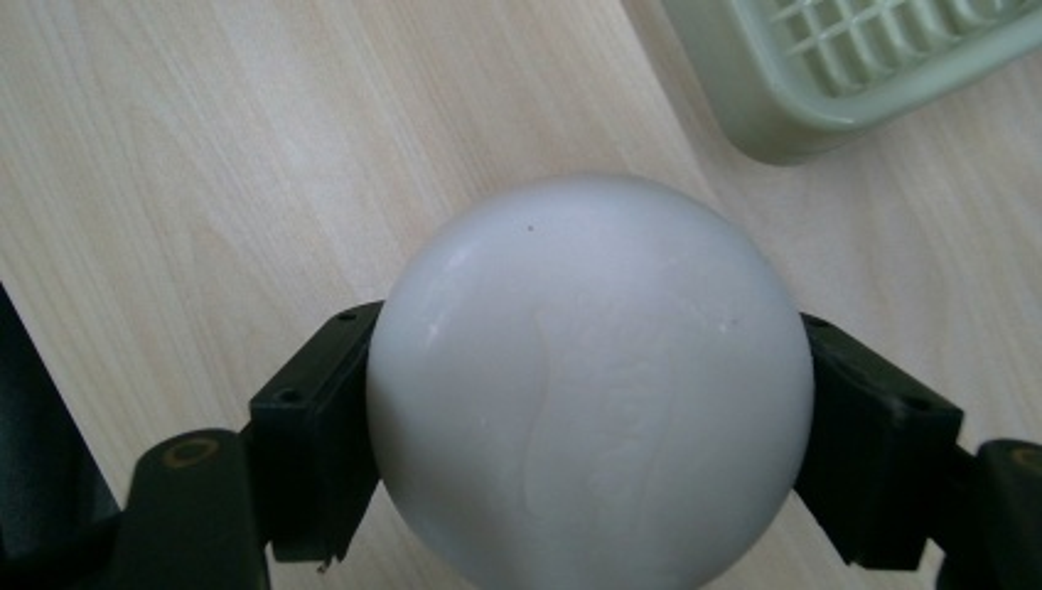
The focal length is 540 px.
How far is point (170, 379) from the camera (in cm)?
17.4
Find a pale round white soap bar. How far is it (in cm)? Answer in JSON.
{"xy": [591, 382], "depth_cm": 6.7}
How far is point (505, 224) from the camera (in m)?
0.070
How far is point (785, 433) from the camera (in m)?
0.071
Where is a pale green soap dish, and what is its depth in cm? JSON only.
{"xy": [819, 50], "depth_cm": 13.4}
